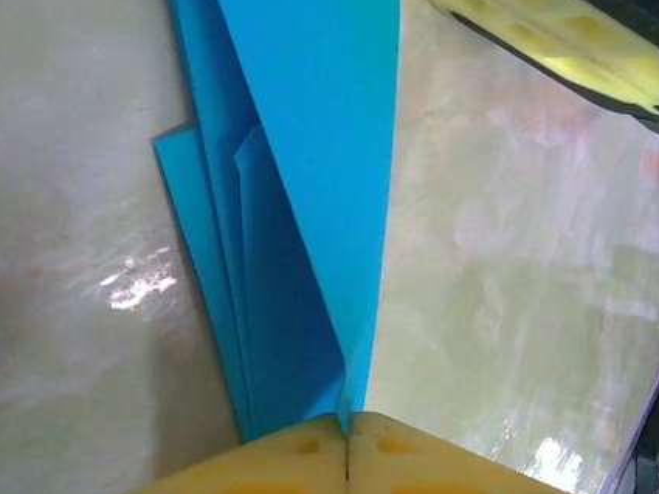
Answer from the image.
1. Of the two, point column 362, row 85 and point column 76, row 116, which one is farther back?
Point column 362, row 85.
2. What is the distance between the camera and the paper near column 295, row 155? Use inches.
Approximately 3.1 inches.
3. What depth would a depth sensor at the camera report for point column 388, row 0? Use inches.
Approximately 3.6 inches.
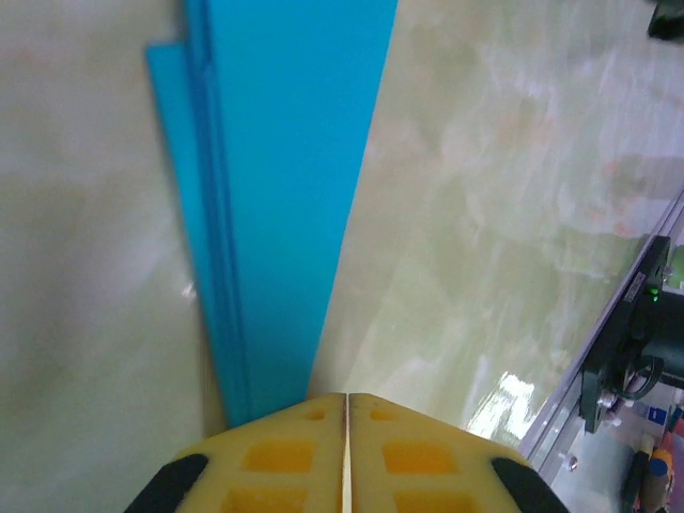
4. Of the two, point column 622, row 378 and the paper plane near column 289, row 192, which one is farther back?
Point column 622, row 378.
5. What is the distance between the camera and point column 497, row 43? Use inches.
Approximately 4.5 inches.
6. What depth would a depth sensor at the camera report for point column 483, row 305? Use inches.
Approximately 5.7 inches.
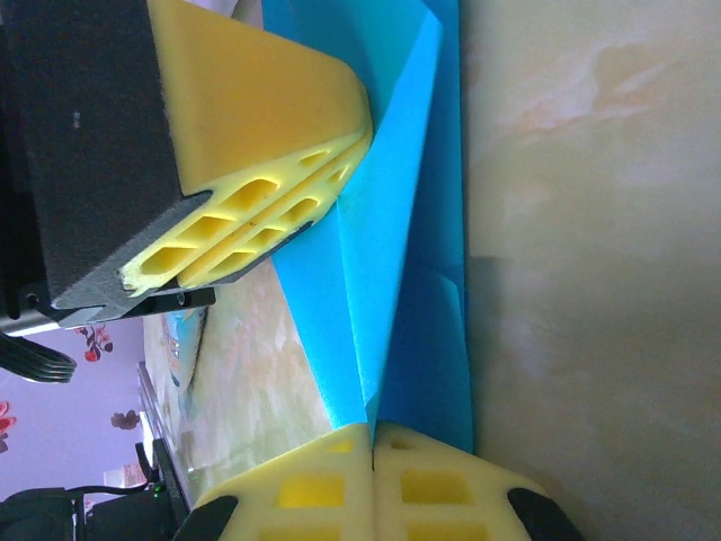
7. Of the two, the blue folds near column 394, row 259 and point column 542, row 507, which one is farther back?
The blue folds near column 394, row 259.
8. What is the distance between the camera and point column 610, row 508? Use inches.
Approximately 2.4 inches.
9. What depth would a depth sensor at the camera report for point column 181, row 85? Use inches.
Approximately 2.9 inches.
